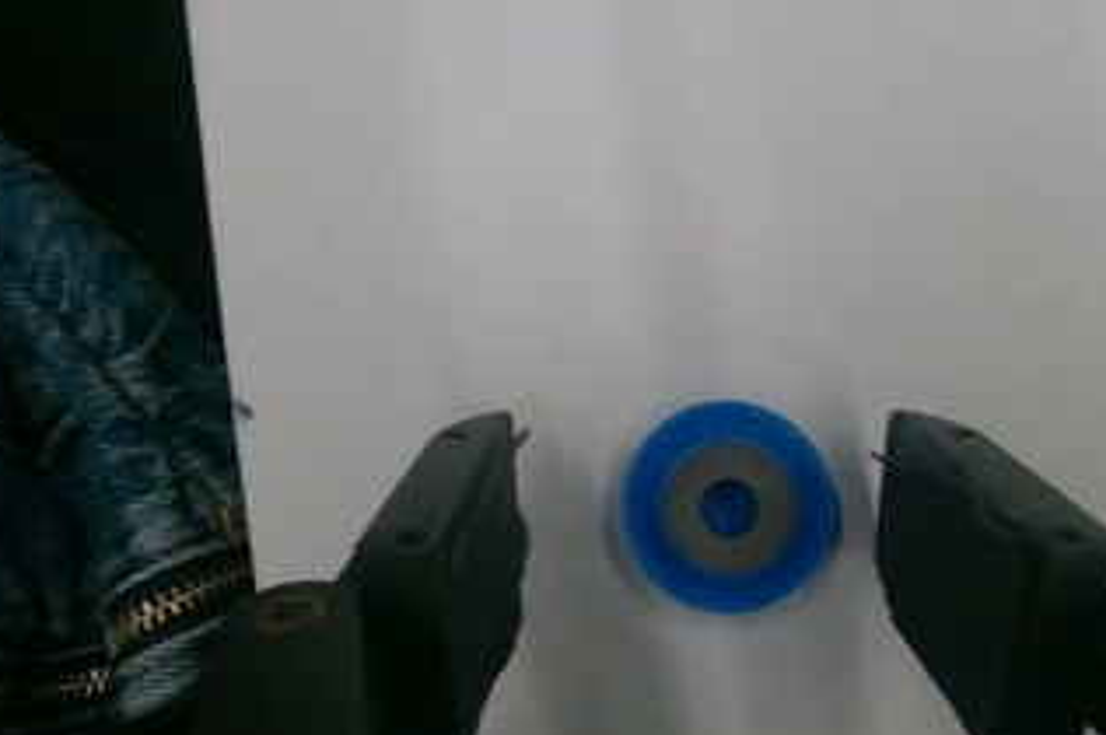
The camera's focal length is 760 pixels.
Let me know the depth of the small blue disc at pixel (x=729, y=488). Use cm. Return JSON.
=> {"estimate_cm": 10.7}
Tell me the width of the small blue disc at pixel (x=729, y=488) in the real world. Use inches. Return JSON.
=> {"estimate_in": 1.2}
